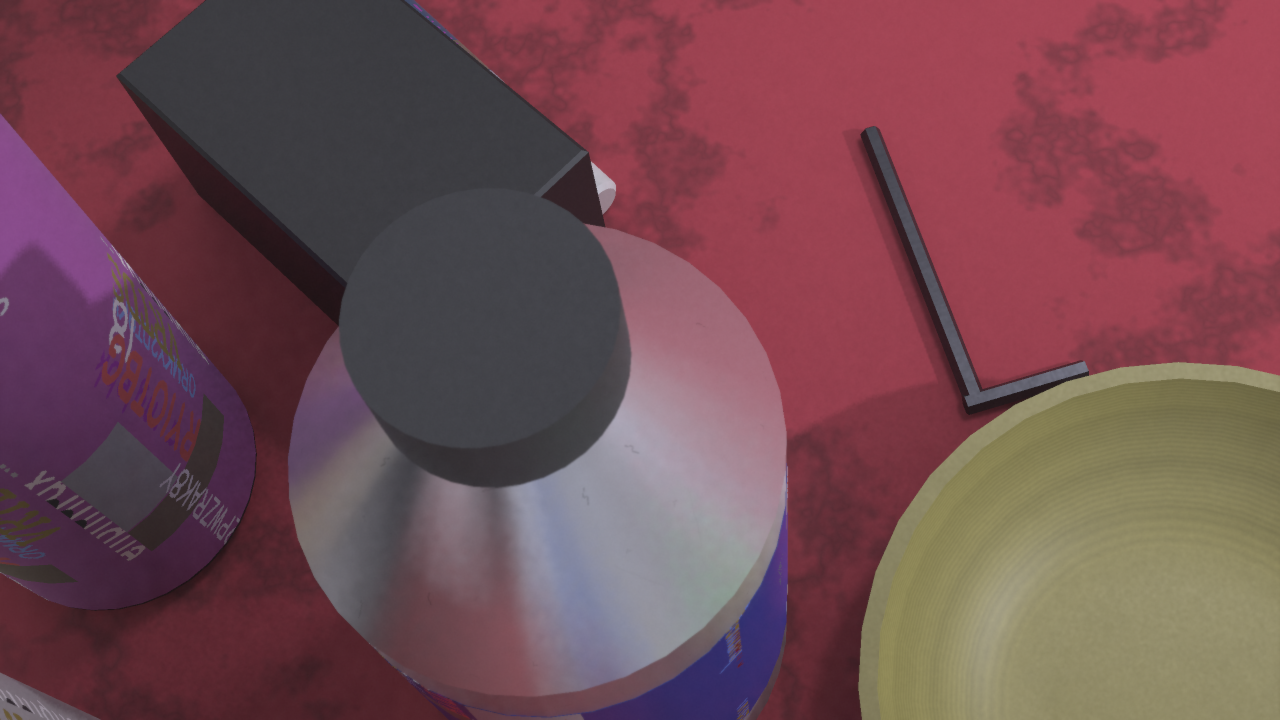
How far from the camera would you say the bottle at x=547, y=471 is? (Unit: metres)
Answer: 0.178 m.
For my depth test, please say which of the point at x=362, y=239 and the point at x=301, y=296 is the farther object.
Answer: The point at x=301, y=296.
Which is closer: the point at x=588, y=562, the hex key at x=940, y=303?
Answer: The point at x=588, y=562.
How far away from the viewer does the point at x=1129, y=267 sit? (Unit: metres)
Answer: 0.316 m.
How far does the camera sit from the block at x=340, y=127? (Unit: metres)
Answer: 0.287 m.
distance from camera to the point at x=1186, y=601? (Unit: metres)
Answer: 0.286 m.
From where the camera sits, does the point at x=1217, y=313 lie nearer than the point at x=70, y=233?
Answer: No.
